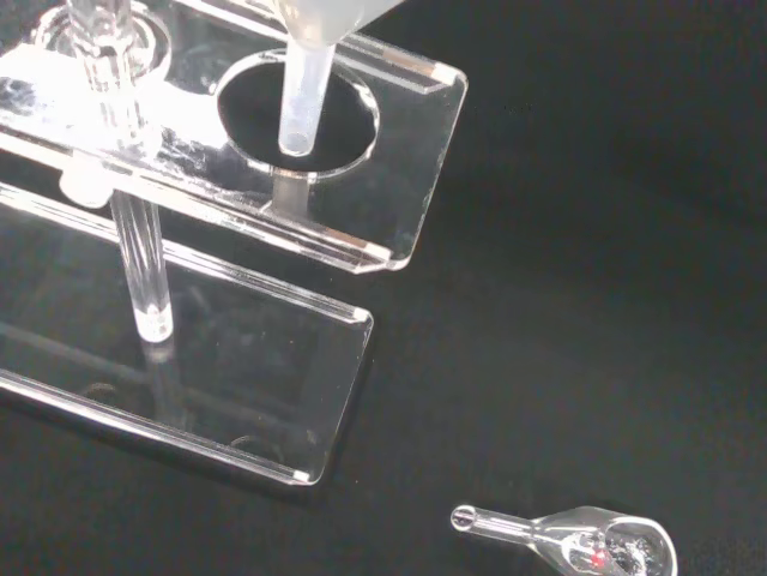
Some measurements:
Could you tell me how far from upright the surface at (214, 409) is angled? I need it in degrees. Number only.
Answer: 90
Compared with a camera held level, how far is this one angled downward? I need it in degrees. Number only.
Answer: 59
